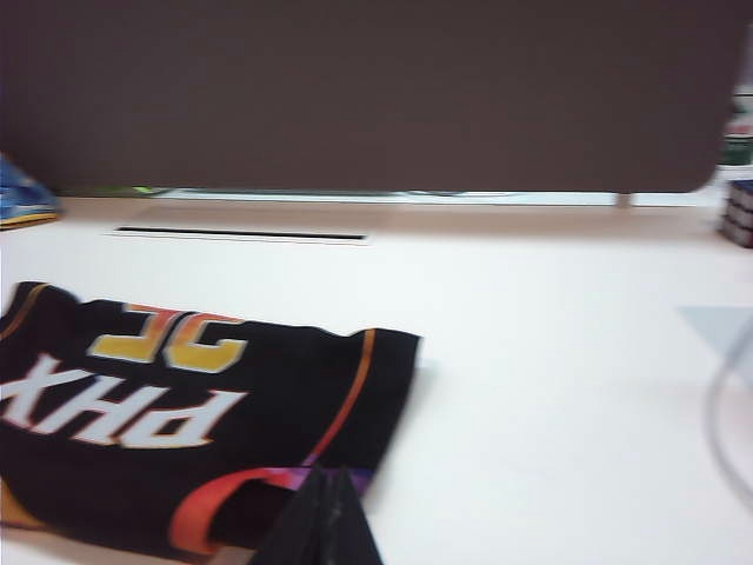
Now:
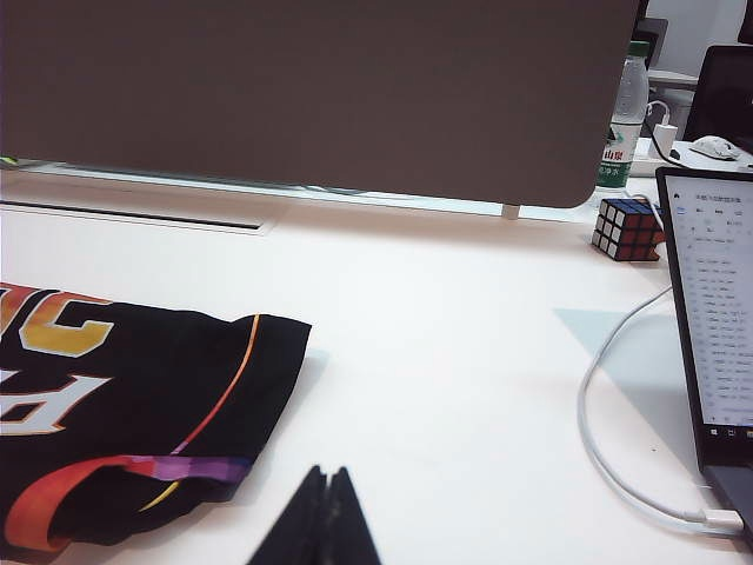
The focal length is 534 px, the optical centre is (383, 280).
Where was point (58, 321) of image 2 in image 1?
[198, 341]
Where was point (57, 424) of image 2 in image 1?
[204, 437]
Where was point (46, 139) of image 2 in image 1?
[172, 169]
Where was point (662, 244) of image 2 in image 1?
out of view
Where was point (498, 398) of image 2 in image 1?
[617, 407]
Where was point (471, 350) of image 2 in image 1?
[585, 355]
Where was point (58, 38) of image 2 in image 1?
[176, 76]
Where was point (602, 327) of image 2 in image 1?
[733, 325]
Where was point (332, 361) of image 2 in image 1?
[443, 371]
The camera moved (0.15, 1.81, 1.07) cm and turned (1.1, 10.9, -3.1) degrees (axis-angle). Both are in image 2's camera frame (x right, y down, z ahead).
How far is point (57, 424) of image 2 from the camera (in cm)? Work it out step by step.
Match in image 1: (204, 437)
Lens distortion: small
Corrected for the turn = (204, 437) rotated by (-1.1, -10.9, 3.1) degrees = (70, 449)
Shift in y = 449 − 424 = 25 px
Pixels from centre = 449 − 280 = 169 px
Depth = (focal length × move down − pixels from centre × move ahead) ÷ shift = (534 × 1.81 − 169 × 1.07) ÷ 25 = (966.54 − 180.83) ÷ 25 = 785.71 ÷ 25 = 31.4 cm
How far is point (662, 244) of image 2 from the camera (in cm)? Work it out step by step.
Match in image 1: out of view, so can't triangulate
Estimated depth ≈ 65.8 cm
